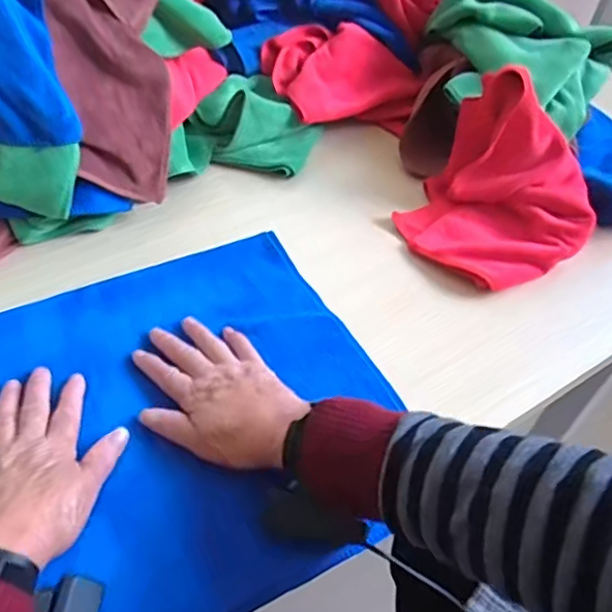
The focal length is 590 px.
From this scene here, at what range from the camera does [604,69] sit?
0.740m

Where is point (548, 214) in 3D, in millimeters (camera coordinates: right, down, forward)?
(259, -98, 628)

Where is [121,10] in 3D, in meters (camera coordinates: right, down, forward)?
(-0.184, -0.295, 0.586)

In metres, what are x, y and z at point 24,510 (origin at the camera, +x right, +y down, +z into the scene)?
(-0.175, 0.127, 0.364)

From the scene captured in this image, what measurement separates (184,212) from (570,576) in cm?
56.4

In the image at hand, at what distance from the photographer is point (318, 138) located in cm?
78.1

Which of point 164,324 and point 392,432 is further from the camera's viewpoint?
point 164,324

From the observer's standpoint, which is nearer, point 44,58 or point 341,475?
point 341,475

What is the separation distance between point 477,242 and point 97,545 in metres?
0.455

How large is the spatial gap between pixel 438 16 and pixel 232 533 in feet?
2.275

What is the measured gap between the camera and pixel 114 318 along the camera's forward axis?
53.4 centimetres

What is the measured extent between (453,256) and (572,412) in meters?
0.480

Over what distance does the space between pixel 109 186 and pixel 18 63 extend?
135mm

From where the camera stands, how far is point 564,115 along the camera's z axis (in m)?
0.699

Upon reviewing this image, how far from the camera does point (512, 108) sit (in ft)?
2.066

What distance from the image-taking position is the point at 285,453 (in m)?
0.393

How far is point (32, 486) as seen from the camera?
0.385 m

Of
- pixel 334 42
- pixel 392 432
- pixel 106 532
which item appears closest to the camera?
pixel 392 432

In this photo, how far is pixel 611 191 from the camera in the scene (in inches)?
26.64

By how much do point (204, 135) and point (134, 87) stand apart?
139 millimetres

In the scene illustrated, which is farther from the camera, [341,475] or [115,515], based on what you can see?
[115,515]

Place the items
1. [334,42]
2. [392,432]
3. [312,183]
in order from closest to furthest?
[392,432]
[312,183]
[334,42]

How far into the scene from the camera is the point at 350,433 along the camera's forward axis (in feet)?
1.180
